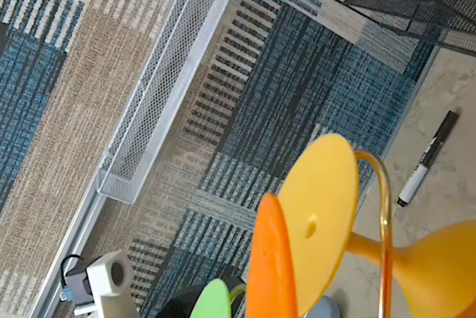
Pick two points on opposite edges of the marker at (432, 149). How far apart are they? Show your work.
True size ~ 14.6 cm
Endpoints: (400, 205), (455, 111)
Size in pixels = sqrt((455 - 400)**2 + (205 - 111)**2) = 109 px
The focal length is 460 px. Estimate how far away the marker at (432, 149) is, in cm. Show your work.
Distance = focal length * true size / size in pixels = 460 * 14.6 / 109 = 61.6 cm
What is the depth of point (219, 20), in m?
0.652
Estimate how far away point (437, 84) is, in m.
0.719
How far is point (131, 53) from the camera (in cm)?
68.8
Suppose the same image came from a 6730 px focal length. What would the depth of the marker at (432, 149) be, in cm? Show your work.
Distance = focal length * true size / size in pixels = 6730 * 14.6 / 109 = 901.4 cm
